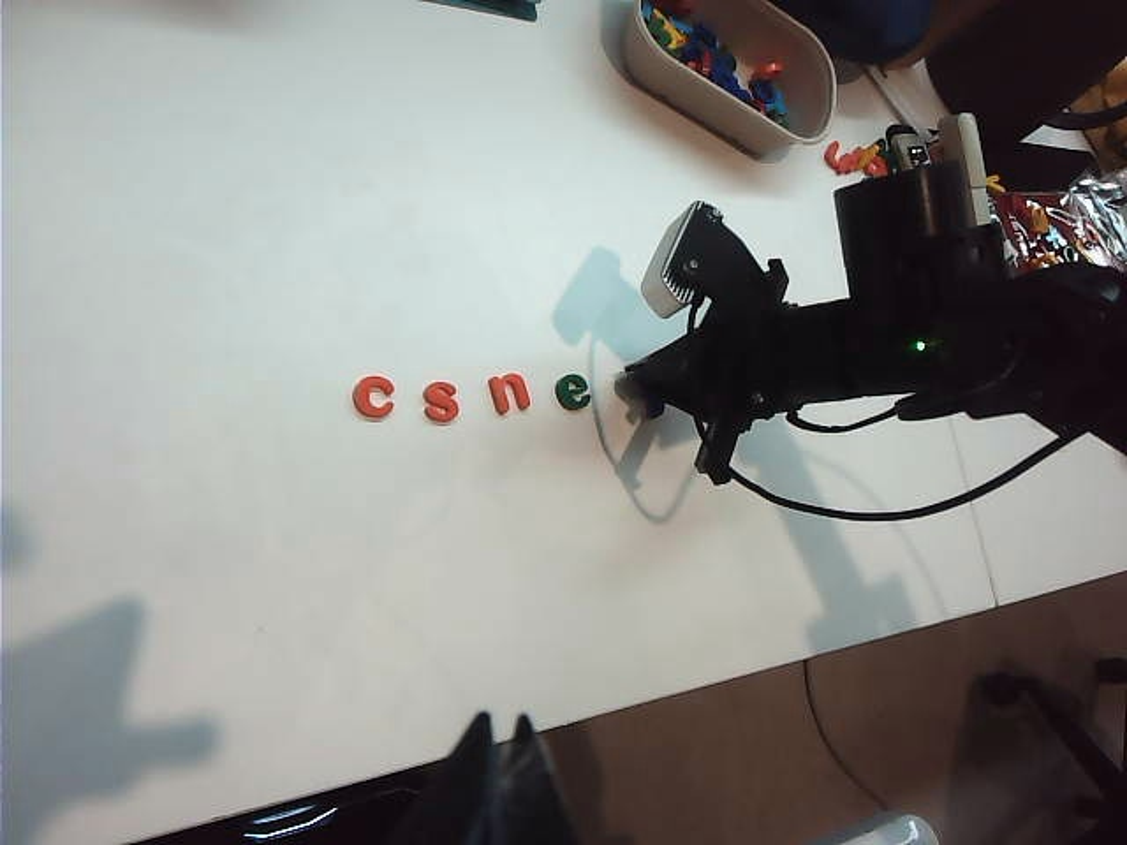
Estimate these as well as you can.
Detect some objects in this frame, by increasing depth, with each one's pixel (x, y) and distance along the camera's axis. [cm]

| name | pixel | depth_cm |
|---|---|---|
| red letter s | [442, 407] | 47.5 |
| red letter n | [499, 386] | 49.5 |
| beige plastic bin | [756, 32] | 65.7 |

